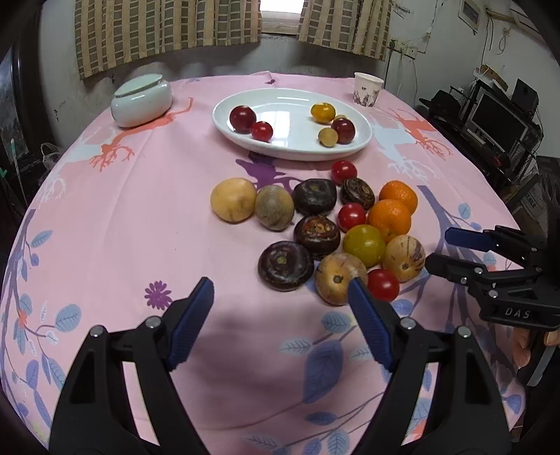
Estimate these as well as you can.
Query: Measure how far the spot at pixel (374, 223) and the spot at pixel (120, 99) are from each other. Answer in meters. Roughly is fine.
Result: Around 0.47 meters.
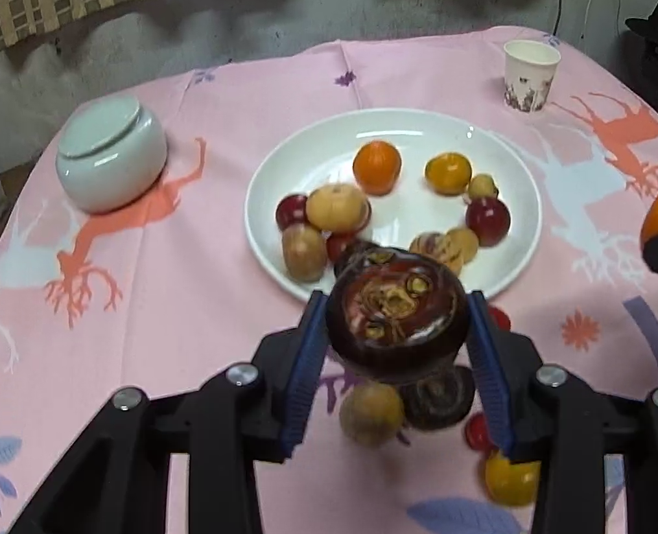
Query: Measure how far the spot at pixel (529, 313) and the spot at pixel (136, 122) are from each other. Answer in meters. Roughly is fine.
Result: Around 0.42 meters.
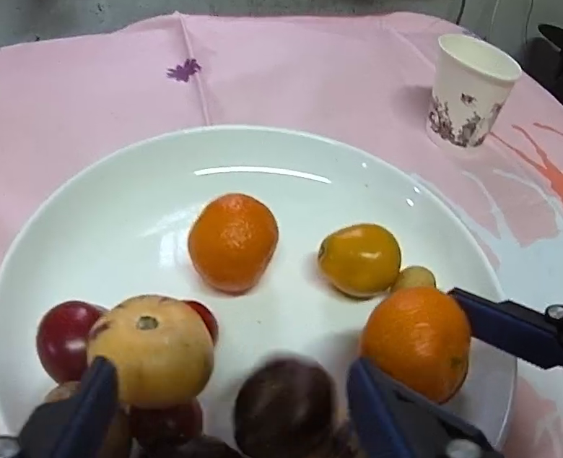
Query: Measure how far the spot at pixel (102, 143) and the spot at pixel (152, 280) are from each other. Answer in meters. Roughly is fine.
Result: Around 0.13 meters.
